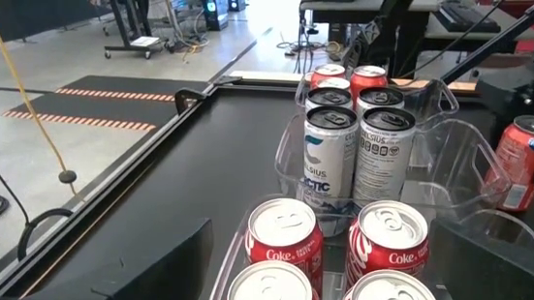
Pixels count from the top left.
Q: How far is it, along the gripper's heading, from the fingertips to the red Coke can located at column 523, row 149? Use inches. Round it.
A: 11 inches.
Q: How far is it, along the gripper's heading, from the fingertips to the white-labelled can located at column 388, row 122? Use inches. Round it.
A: 9 inches.
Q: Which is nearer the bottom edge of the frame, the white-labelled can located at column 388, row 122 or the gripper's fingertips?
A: The gripper's fingertips.
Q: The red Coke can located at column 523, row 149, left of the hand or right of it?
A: Right.
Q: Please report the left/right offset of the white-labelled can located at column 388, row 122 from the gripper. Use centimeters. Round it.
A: Right by 8 centimeters.
